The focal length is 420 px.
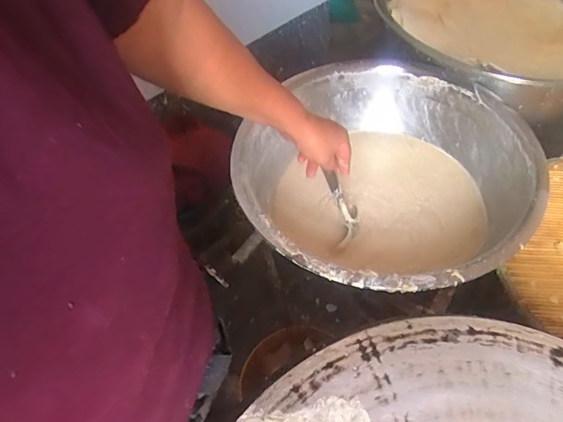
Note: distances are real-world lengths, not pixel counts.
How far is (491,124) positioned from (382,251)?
362mm

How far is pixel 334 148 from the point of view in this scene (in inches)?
21.74

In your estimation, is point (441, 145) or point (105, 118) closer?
point (105, 118)

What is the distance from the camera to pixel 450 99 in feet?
2.90

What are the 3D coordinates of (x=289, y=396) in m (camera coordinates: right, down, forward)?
(0.011, 0.205, 0.468)

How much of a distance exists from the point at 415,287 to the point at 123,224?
0.44 m

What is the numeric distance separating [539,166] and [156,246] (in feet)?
2.27

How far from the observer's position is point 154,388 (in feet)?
0.98

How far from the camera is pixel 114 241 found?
24.8 cm

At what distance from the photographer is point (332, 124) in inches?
22.14

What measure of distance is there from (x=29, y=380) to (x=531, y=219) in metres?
0.65

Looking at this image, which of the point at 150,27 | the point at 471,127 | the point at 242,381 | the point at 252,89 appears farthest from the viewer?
the point at 242,381

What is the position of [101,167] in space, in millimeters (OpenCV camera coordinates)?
(-89, -22, 233)

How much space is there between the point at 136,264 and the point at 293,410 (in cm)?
28.0

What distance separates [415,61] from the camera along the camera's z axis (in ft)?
2.96

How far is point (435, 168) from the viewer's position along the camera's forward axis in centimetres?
91.3

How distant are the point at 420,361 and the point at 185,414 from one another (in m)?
0.26

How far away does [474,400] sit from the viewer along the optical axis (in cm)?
43.9

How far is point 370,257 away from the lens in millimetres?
778

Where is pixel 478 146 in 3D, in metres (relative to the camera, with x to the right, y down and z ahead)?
(0.431, -0.141, 0.873)

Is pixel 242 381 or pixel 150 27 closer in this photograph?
pixel 150 27

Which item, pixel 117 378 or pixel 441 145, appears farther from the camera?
pixel 441 145

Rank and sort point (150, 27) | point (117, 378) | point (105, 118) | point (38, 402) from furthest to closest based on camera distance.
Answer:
point (150, 27) > point (117, 378) > point (105, 118) > point (38, 402)
